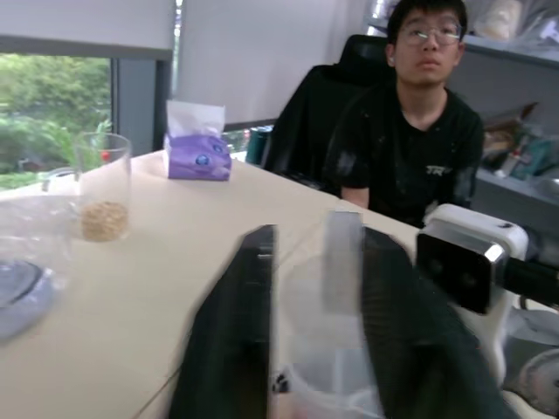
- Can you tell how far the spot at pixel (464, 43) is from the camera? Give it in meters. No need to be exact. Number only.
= 0.85
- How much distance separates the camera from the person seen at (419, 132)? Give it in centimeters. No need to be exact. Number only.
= 90
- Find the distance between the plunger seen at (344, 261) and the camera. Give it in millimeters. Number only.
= 89
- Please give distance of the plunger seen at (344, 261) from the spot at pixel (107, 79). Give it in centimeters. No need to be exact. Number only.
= 110
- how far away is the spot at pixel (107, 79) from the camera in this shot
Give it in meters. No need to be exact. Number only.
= 0.98
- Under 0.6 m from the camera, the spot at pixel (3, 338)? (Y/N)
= Y
